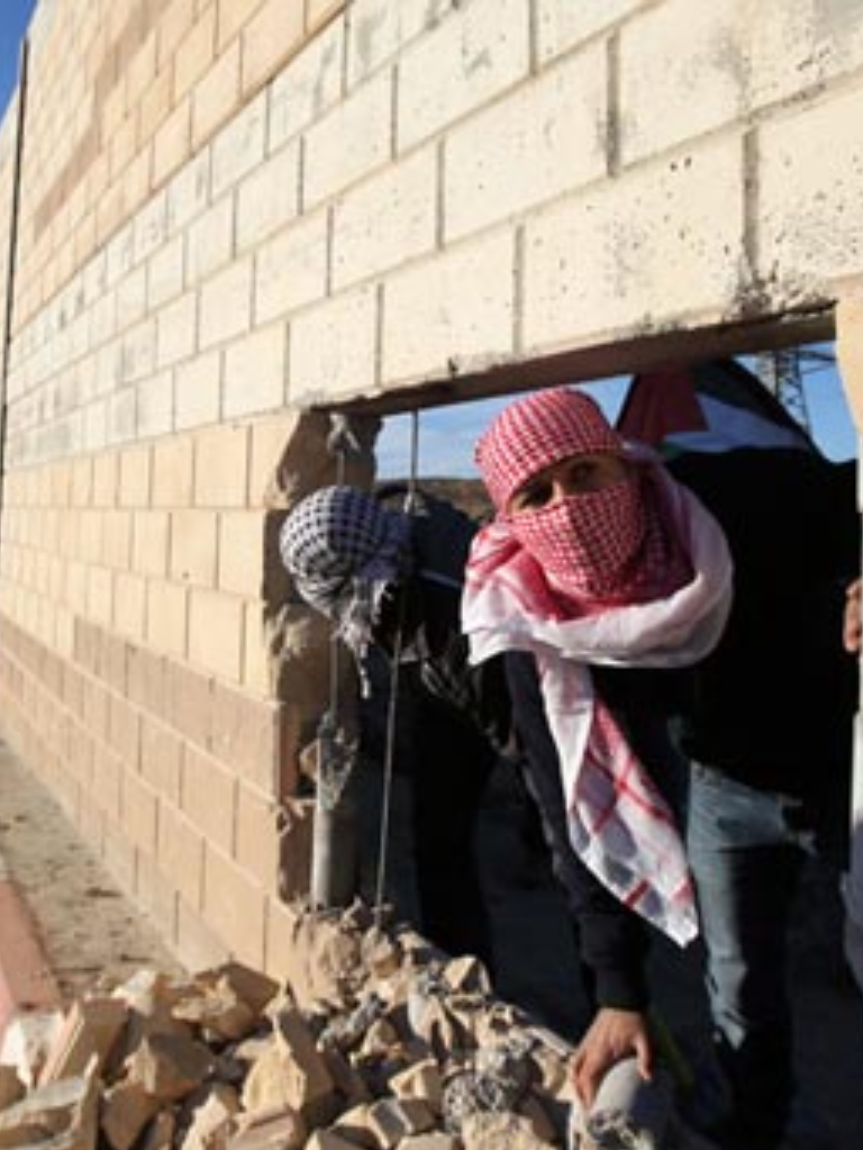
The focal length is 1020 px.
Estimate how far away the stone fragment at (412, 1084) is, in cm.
190.3
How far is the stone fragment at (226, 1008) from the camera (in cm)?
256.6
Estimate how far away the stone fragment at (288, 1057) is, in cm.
200.8
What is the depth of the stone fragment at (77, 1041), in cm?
236.1
